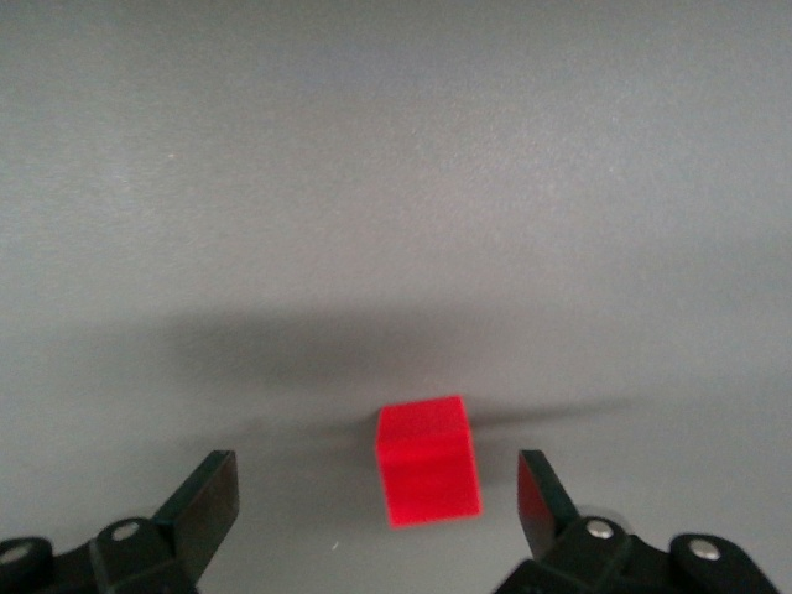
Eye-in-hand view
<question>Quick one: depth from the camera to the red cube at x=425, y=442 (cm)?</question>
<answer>17.2cm or so.</answer>
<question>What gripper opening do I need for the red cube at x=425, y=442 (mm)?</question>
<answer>Roughly 34mm.</answer>
